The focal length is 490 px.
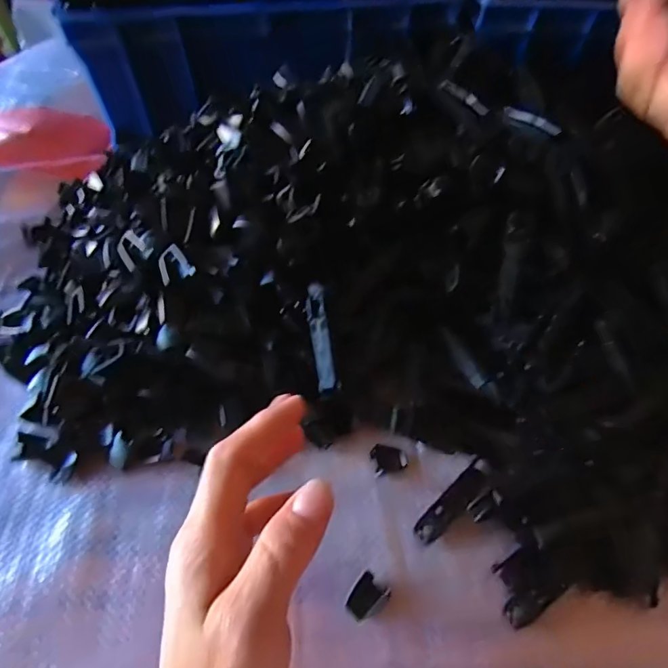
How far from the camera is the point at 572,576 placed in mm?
284

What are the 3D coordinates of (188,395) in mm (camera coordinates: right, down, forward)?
(-97, 41, 326)

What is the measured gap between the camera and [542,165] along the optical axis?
12.04 inches

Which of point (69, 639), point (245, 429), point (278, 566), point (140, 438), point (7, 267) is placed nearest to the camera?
point (278, 566)

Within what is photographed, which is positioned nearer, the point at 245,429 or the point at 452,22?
the point at 245,429

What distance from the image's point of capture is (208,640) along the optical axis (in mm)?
160

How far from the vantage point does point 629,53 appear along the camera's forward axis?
9.13 inches

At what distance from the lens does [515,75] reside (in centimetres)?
37.2

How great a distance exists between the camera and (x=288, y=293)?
1.055ft

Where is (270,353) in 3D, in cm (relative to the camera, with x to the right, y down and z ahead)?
(-4.1, 1.3, 31.9)

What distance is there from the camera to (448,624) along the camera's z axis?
273mm

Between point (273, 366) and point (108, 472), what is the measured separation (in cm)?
12.6

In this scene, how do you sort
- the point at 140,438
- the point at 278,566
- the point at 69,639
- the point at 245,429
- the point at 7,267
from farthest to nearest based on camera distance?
the point at 7,267
the point at 140,438
the point at 69,639
the point at 245,429
the point at 278,566

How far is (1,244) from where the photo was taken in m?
0.415

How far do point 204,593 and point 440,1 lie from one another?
459mm

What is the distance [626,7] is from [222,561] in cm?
30.8

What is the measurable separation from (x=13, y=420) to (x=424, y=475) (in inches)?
11.08

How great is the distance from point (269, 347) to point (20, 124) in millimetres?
374

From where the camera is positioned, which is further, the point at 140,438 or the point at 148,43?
the point at 148,43

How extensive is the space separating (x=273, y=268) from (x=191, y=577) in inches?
7.67

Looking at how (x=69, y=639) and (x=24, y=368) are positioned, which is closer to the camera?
(x=69, y=639)

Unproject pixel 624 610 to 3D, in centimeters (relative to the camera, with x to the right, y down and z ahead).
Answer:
(16.4, 15.6, 27.7)

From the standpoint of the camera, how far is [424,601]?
27.9 centimetres
